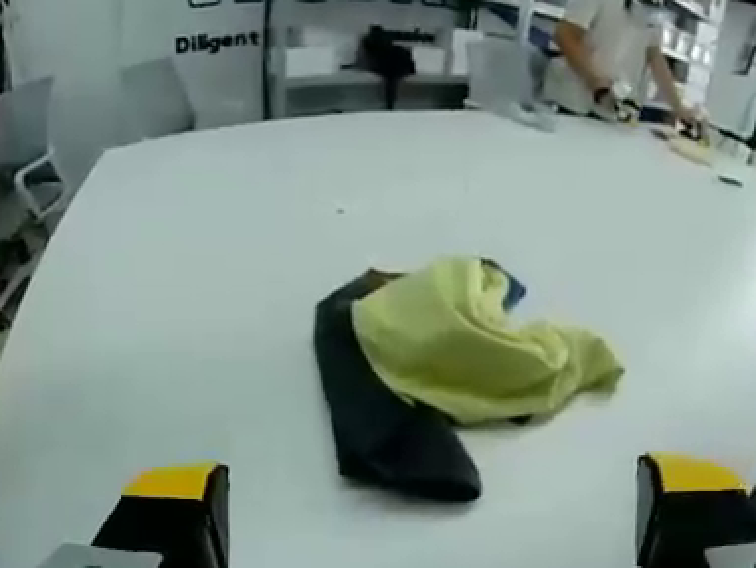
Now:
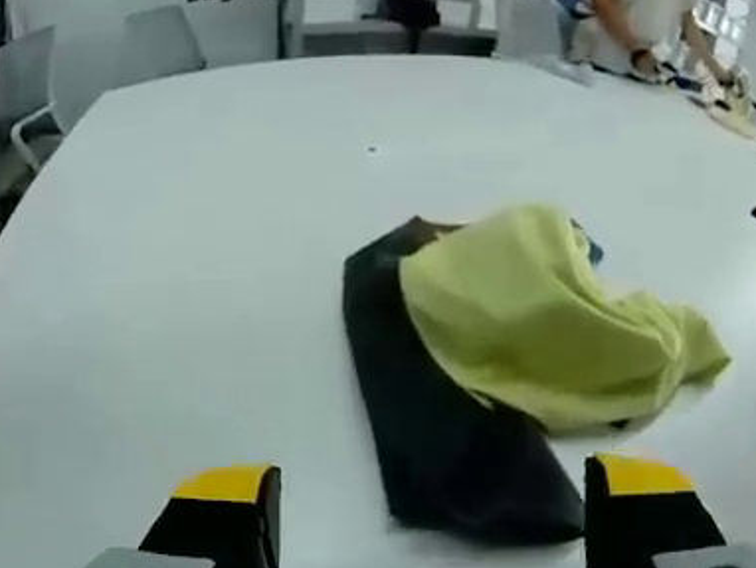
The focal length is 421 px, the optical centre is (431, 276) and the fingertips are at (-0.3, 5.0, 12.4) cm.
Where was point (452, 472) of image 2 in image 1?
[382, 445]
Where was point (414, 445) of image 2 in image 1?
[361, 434]
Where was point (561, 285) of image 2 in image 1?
[461, 318]
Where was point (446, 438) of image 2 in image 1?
[382, 428]
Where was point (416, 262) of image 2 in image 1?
[364, 304]
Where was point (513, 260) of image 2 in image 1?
[430, 300]
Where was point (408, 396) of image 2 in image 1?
[356, 400]
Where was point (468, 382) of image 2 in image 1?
[399, 389]
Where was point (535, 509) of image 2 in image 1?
[440, 471]
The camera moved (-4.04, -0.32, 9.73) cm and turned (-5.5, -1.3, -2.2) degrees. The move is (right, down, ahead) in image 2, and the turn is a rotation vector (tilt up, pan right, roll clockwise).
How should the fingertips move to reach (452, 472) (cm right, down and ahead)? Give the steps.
Match in image 1: (382, 445)
Lens distortion: large, but it has little effect on this depth
Corrected for the turn = (382, 445) rotated by (5.5, 1.3, 2.2) degrees = (388, 398)
Shift in y = 398 − 472 = -74 px
Pixels from centre = 398 − 276 = 122 px
Depth = (focal length × move down − pixels from centre × move ahead) ÷ shift = (421 × (-0.32) − 122 × 9.73) ÷ (-74) = (-134.72 − 1187.06) ÷ (-74) = -1321.78 ÷ (-74) = 17.9 cm
Right of the camera ≈ 0.9 cm
Down from the camera ≈ 9.1 cm
Offset = (right, down, depth) − fingertips = (0.9, 9.1, 17.9) − (-0.3, 5.0, 12.4) = (1.2, 4.1, 5.5) cm
Between the fingers? no
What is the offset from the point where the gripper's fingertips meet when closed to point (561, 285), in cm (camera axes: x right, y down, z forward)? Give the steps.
Match in image 1: (461, 318)
Lens distortion: small
Corrected for the turn = (461, 318) rotated by (5.5, 1.3, 2.2) degrees = (470, 279)
Shift in x = 470 − 561 = -91 px
Pixels from centre = 470 − 431 = 39 px
Depth = (focal length × move right − pixels from centre × move ahead) ÷ shift = (421 × (-4.04) − 39 × 9.73) ÷ (-91) = (-1700.84 − 379.47) ÷ (-91) = -2080.31 ÷ (-91) = 22.9 cm
Right of the camera ≈ 7.3 cm
Down from the camera ≈ 0.5 cm
Offset = (right, down, depth) − fingertips = (7.3, 0.5, 22.9) − (-0.3, 5.0, 12.4) = (7.6, -4.5, 10.5) cm
Between the fingers? no
